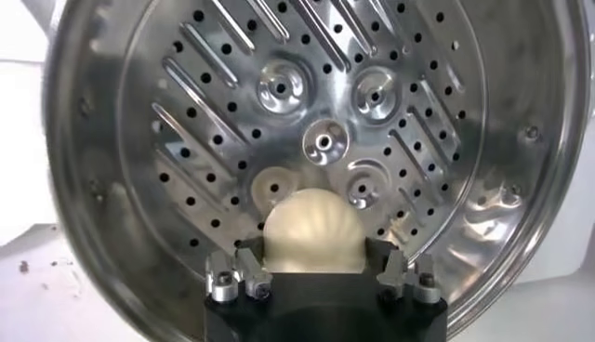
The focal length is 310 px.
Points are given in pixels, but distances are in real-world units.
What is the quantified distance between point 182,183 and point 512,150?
0.245 metres

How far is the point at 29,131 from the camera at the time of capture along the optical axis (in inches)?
11.90

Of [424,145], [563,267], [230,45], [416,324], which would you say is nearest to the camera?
[416,324]

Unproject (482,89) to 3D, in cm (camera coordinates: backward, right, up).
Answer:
(-24.1, 14.5, 6.6)

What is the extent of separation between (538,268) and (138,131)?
0.664m

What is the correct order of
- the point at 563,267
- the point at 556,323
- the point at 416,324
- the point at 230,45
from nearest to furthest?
1. the point at 416,324
2. the point at 230,45
3. the point at 556,323
4. the point at 563,267

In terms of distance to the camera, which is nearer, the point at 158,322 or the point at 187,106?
the point at 158,322

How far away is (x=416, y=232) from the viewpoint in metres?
0.270

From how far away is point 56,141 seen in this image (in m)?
0.132

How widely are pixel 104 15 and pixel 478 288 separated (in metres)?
0.278

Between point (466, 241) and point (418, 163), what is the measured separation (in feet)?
0.243

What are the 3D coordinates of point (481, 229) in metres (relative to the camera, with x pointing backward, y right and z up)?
(-0.242, 0.144, -0.045)

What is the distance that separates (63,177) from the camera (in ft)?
0.455

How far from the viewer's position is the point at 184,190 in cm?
21.2

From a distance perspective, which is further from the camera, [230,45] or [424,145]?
[424,145]

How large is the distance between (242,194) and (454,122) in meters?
0.180

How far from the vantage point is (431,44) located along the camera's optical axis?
0.741 feet

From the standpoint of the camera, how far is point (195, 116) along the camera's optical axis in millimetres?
202

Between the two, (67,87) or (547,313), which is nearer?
(67,87)

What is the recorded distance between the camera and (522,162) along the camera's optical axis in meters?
0.222

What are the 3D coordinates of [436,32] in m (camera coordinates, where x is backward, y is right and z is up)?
(-0.224, 0.101, 0.103)

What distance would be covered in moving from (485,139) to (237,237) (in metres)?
0.222

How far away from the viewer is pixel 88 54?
14.0cm
